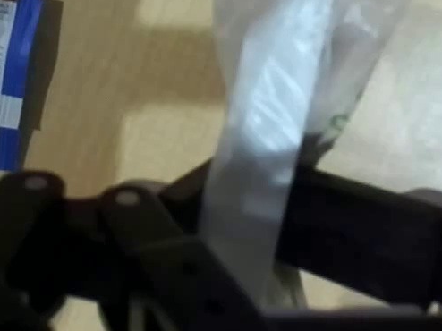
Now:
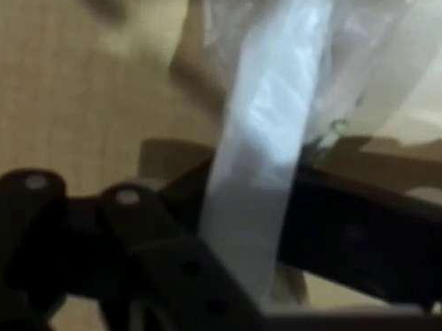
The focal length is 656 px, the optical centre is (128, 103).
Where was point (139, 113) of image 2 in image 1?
hidden
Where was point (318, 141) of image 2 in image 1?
moved
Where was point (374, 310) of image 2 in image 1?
on the gripper
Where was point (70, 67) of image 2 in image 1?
hidden
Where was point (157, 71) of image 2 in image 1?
hidden
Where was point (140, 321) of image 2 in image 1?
on the gripper
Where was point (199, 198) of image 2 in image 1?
on the gripper
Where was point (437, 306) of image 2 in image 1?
on the gripper
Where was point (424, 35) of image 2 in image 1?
out of view
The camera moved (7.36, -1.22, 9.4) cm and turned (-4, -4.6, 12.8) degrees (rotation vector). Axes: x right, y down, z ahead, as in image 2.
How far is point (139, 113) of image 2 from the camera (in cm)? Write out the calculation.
Match in image 1: hidden, so can't triangulate
Depth: about 16.1 cm
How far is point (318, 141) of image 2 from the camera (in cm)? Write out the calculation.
Match in image 1: it moved, so can't triangulate
Depth: about 15.0 cm
